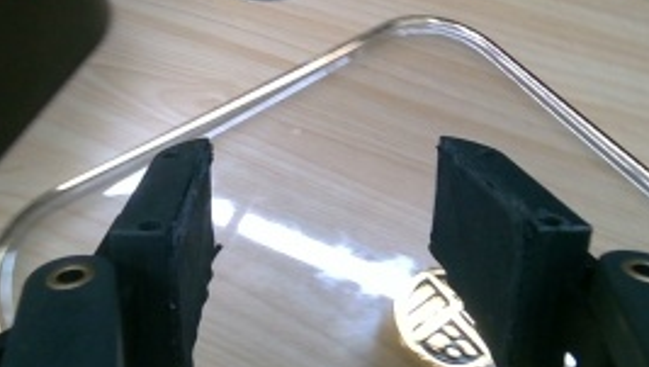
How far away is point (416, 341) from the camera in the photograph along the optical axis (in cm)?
16.8

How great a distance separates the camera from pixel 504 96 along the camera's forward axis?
0.26 m

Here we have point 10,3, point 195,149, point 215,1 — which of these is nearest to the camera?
point 195,149

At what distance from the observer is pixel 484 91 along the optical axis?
0.852 feet

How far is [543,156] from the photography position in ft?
0.80

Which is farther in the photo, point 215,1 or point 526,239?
point 215,1

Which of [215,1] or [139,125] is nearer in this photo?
[139,125]

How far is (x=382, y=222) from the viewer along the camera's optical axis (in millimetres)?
219

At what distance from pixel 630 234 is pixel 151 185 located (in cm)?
21.2

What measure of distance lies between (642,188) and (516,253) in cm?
19.9

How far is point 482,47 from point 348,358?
17.1cm

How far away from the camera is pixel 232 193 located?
0.713 ft

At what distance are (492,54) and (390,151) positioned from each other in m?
0.08

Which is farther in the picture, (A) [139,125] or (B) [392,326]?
(A) [139,125]

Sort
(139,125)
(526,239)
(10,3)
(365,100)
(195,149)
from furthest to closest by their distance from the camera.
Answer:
(365,100) > (139,125) > (10,3) > (195,149) > (526,239)

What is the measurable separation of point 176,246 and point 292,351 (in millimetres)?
129

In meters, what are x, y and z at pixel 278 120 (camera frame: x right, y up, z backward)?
(-0.021, 0.029, -0.238)

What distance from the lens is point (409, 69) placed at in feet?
0.86

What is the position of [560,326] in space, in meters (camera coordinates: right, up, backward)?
(0.032, -0.020, -0.078)

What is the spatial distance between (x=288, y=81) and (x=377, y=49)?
0.168 feet

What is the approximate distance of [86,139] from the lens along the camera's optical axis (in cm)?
22.2

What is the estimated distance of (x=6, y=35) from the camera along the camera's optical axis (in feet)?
0.61

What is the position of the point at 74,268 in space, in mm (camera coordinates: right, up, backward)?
(-33, -11, -67)
